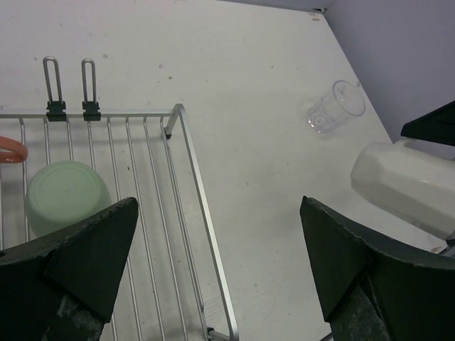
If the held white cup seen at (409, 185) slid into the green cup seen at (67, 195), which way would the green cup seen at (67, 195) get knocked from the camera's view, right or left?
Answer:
Left.
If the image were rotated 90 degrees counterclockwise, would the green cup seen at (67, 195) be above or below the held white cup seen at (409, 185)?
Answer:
Below.
